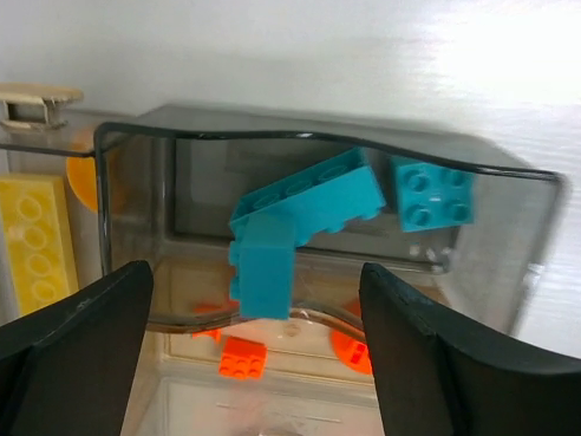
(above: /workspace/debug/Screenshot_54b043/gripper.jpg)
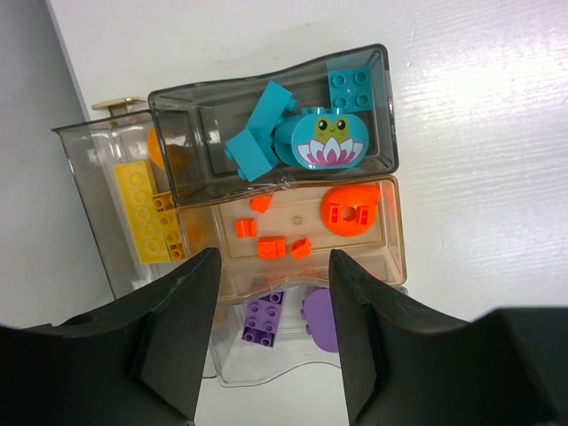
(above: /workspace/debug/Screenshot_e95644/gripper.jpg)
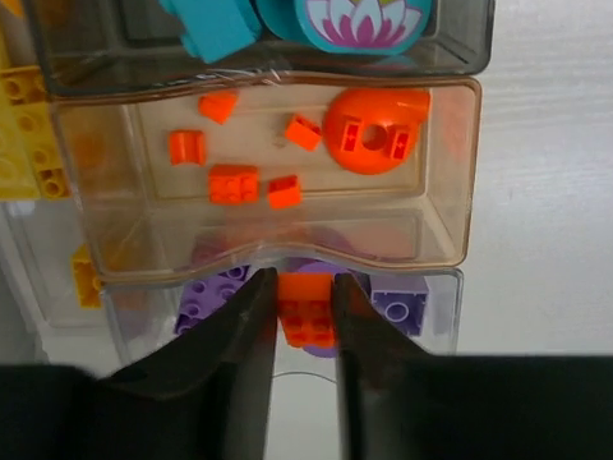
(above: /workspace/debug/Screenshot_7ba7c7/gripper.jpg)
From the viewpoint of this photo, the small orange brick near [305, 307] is 14.3 cm away.
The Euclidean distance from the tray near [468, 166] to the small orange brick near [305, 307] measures 9.2 cm.
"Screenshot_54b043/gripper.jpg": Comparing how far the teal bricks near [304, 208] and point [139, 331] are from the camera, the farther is the teal bricks near [304, 208].
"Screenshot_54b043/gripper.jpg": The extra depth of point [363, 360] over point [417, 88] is 3.3 cm.
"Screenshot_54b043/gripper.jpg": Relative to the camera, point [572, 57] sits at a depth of 19.8 cm.
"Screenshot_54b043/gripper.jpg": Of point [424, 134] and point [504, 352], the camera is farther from point [424, 134].
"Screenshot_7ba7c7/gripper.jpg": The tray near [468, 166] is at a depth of 19.2 cm.
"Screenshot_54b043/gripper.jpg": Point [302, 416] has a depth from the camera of 25.7 cm.
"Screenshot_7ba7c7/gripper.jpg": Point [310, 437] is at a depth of 36.0 cm.
